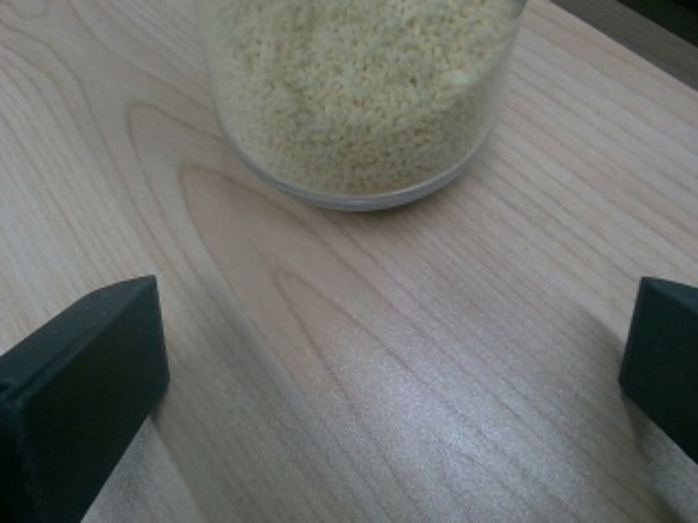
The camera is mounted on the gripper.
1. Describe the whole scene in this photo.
A clear, round container filled with small pale yellow grains stands on a light surface with a wood-grain pattern, its upper part cut off by the top of the photo. Two dark gripper fingers reach in from the left and right edges, with empty surface between them.
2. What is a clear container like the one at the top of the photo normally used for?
Holding or storing things
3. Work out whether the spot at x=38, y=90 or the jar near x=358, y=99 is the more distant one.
spot at x=38, y=90
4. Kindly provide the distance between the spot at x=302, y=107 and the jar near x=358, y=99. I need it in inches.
0.4
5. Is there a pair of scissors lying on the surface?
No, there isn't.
